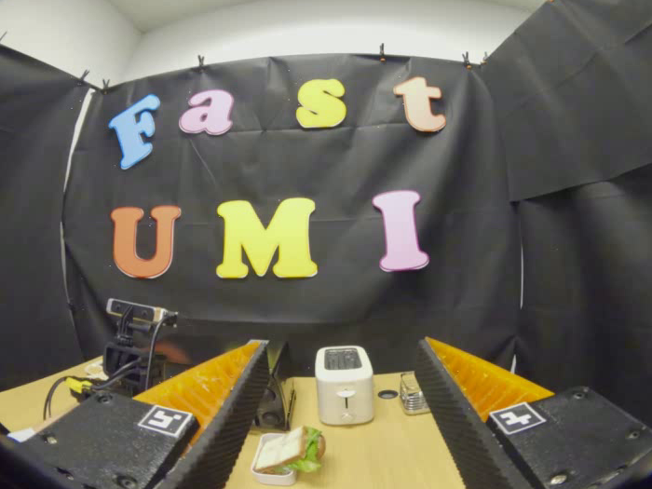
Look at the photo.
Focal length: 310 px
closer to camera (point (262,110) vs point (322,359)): point (322,359)
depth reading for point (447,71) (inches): 38.2
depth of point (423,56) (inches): 39.2
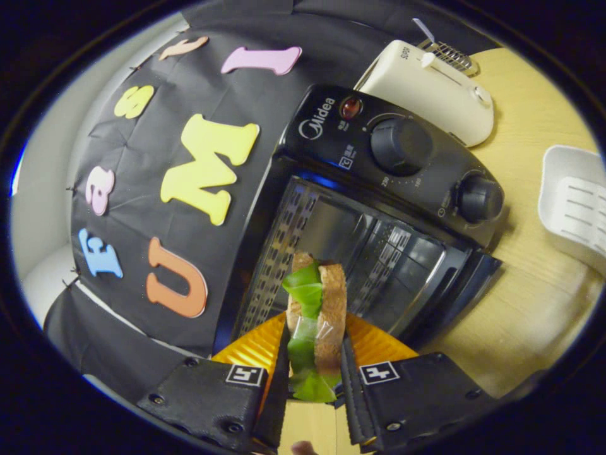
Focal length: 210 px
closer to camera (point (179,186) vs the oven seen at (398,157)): oven seen at (398,157)
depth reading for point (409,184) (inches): 3.9
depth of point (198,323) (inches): 23.6
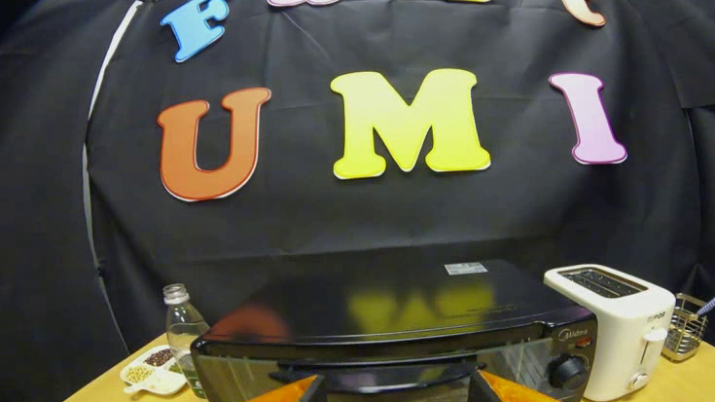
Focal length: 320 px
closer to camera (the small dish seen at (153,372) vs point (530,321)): point (530,321)
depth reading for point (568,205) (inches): 23.0
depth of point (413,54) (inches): 27.7
